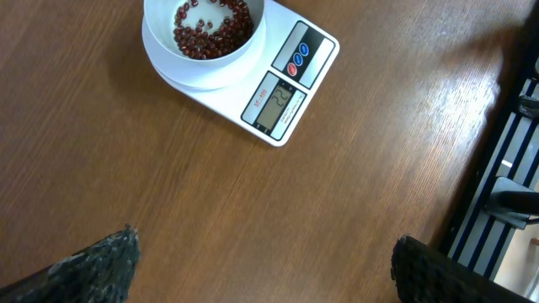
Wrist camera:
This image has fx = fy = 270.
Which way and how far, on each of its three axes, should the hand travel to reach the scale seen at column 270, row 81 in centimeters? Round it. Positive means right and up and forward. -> 0, 0, 26
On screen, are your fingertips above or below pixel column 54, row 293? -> above
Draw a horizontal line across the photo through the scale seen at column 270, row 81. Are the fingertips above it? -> no
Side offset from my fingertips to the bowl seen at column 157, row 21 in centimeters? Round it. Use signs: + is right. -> -12
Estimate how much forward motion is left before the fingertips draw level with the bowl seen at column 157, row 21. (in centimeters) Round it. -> 25
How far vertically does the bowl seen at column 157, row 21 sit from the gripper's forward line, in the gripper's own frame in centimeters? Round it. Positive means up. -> 7
